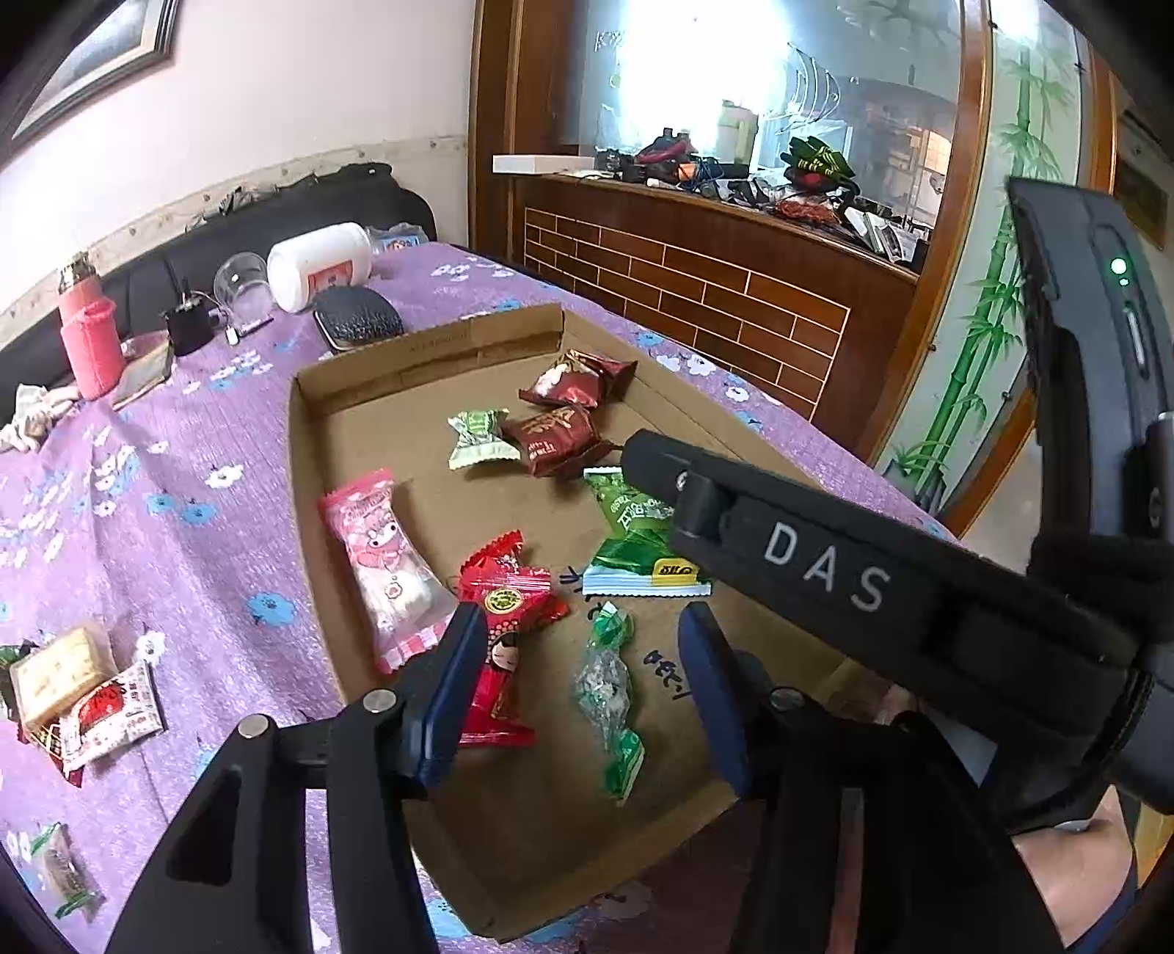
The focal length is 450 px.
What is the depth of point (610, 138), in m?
1.027
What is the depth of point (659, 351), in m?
0.325
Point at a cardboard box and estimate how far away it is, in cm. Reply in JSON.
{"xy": [519, 839], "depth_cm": 11.1}
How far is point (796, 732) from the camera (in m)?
0.064
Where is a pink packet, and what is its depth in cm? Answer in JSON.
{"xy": [409, 604], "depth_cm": 15.6}
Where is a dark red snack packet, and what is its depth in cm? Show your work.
Pixel: (560, 442)
Edges: (540, 414), (581, 471)
Apparent span = sqrt((581 - 540)^2 + (471 - 414)^2) = 70 px
Real span ≈ 3.5 cm
Depth = focal length * real span / apparent span = 450 * 3.5 / 70 = 22.5 cm
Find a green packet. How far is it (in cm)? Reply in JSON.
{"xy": [601, 690], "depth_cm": 13.4}
